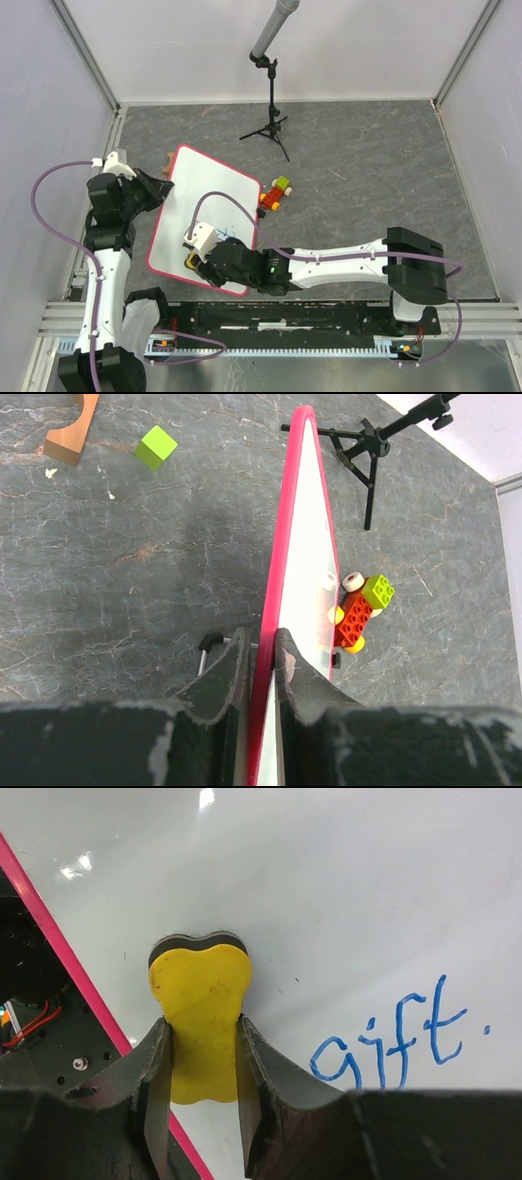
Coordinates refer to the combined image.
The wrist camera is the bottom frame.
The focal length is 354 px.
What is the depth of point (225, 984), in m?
0.132
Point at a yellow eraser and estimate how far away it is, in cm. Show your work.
Position in the image: (200, 993)
Endpoints: (198, 937), (207, 1099)
Size in pixels = sqrt((207 - 198)**2 + (1099 - 937)**2) = 162 px
True size ~ 6.6 cm
Distance from the camera = focal length * true size / size in pixels = 354 * 6.6 / 162 = 14.4 cm
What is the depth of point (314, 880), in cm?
13.6
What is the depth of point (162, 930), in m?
0.138
